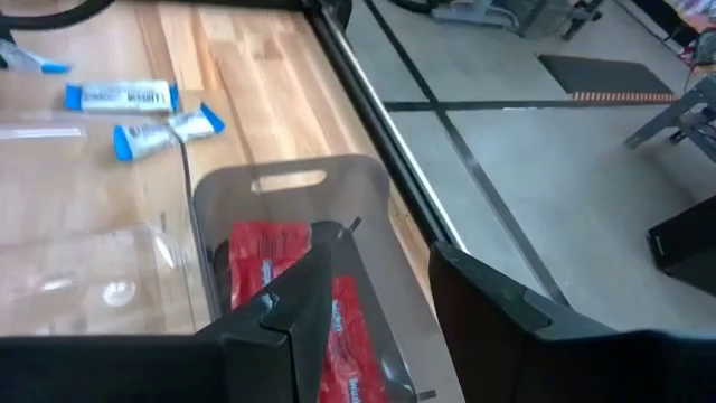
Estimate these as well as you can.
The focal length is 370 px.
### Relative to my fingertips, how far to the side is the red candy packet near (266, 244) (cm)?
8.0 centimetres to the left, approximately.

### Does the TCP fall short of the red candy packet near (266, 244) after 6 centimetres along its heading? (yes/no)
yes

